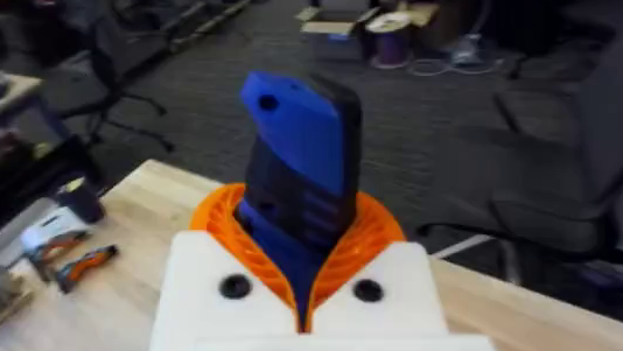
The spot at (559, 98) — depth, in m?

2.436 metres.

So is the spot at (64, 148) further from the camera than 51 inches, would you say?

Yes.

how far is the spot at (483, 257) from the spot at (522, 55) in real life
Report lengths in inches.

That's roughly 69.5 inches.

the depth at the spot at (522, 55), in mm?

Looks like 2846 millimetres.

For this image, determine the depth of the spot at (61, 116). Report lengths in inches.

Roughly 97.3 inches from the viewpoint.

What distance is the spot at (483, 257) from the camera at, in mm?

Around 1665 millimetres.

